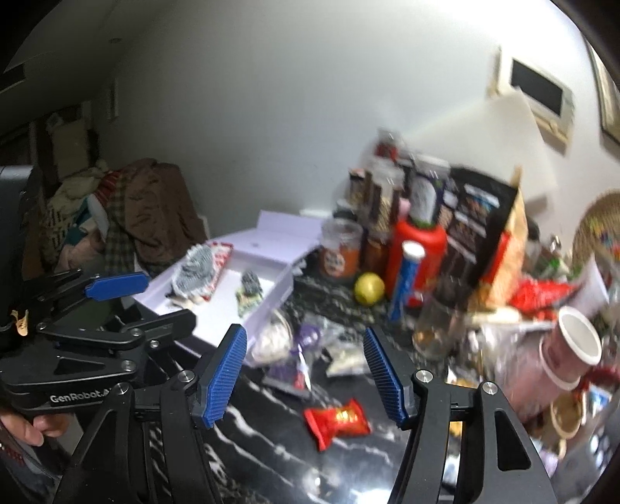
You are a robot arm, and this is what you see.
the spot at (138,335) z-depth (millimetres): 95
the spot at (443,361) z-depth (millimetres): 317
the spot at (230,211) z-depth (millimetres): 928
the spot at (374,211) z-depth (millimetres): 432
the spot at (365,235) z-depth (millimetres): 478
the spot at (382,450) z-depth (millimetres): 211
